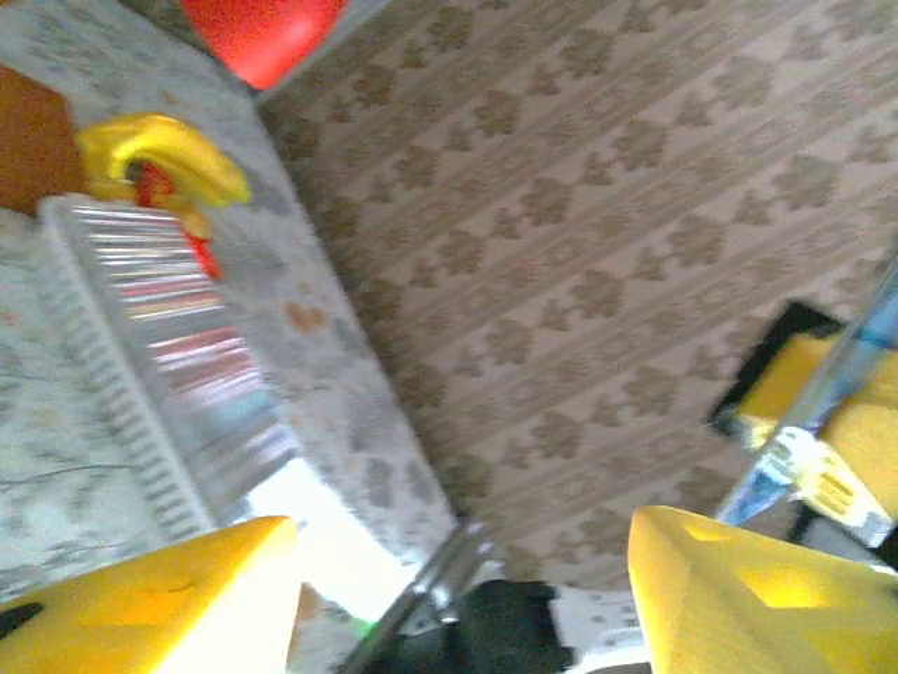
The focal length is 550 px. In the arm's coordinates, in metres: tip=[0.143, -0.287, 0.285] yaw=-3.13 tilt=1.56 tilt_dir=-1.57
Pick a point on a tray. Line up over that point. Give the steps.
Tray: pixel (155, 353)
Spot straight below the gripper: below the picture
Offset right in the picture ≈ -0.033 m
Offset up in the picture ≈ 0.225 m
Picture right, in the arm's axes = (cos(yaw), sin(yaw)) = (cos(-3.13), sin(-3.13)) = (-1.000, -0.012)
Picture up, in the arm's axes = (-sin(yaw), cos(yaw)) = (0.012, -1.000)
Move = offset right × picture right + offset up × picture up = -0.033 × (-1.000, -0.012) + 0.225 × (0.012, -1.000) = (0.036, -0.225) m
New position = tip + move = (0.143, -0.287) + (0.036, -0.225) = (0.179, -0.512) m
Length of the move = √(0.036² + (-0.225)²) = 0.228 m
Lined up to begin with (within 0.02 m)? 0.228 ≥ 0.02, so no
